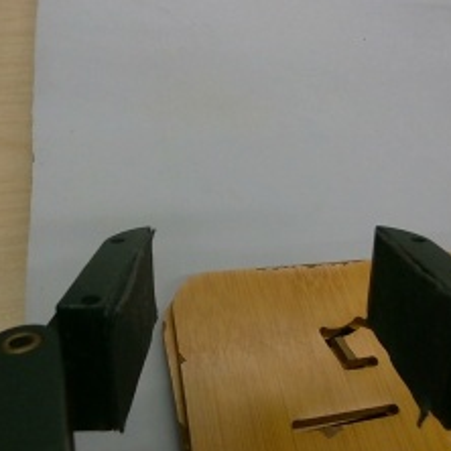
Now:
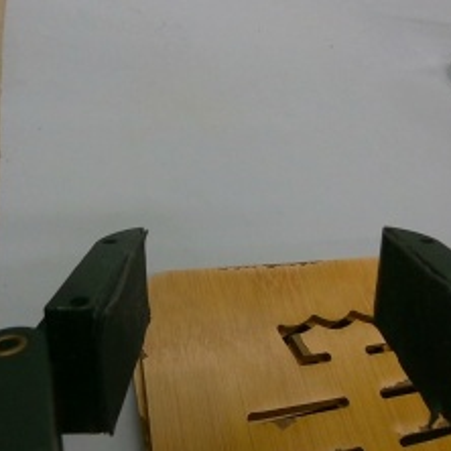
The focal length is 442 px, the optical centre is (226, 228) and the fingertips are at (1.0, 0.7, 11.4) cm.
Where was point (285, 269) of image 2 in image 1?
[326, 269]
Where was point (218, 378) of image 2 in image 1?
[259, 384]
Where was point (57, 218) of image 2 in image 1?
[91, 220]
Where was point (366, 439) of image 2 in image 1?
[419, 450]
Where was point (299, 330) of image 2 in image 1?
[343, 332]
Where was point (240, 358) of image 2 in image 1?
[282, 362]
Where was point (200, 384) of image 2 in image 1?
[240, 390]
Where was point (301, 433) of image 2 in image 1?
[349, 442]
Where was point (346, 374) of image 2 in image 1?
[394, 380]
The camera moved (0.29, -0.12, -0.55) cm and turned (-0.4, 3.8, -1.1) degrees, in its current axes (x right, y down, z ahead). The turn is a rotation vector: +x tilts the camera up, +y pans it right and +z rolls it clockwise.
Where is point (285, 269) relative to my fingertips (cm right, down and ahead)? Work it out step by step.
In image 1: (326, 269)
Lens distortion: small
Corrected for the turn = (326, 269) rotated by (0.4, -3.8, 1.1) degrees = (295, 267)
Shift in x = 295 - 285 = 10 px
Pixels from centre = 295 - 226 = 69 px
Depth = (focal length · move right - pixels from centre · move ahead) / shift = (442 · 0.29 - 69 · (-0.55)) / 10 = (128.18 - (-37.95)) / 10 = 166.13 / 10 = 16.6 cm
Right of the camera = (x - centre x) · depth / focal length = (285 - 226) · 16.6 / 442 = 2.2 cm
Down from the camera = (y - centre y) · depth / focal length = (269 - 228) · 16.6 / 442 = 1.5 cm
Offset = (right, down, depth) - fingertips = (2.2, 1.5, 16.6) - (1.0, 0.7, 11.4) = (1.2, 0.8, 5.2) cm
Would closing now pinch that exact spot? no
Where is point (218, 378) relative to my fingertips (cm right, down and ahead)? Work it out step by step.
In image 1: (259, 384)
Lens distortion: small
Corrected for the turn = (259, 384) rotated by (0.4, -3.8, 1.1) degrees = (227, 380)
Shift in x = 227 - 218 = 9 px, too small to triangulate
Depth ≈ 14.0 cm
Right of the camera = (x - centre x) · depth / focal length = (218 - 226) · 14.0 / 442 = -0.3 cm
Down from the camera = (y - centre y) · depth / focal length = (378 - 228) · 14.0 / 442 = 4.8 cm
Offset = (right, down, depth) - fingertips = (-0.3, 4.8, 14.0) - (1.0, 0.7, 11.4) = (-1.3, 4.1, 2.6) cm
Would closing now pinch that exact spot? no
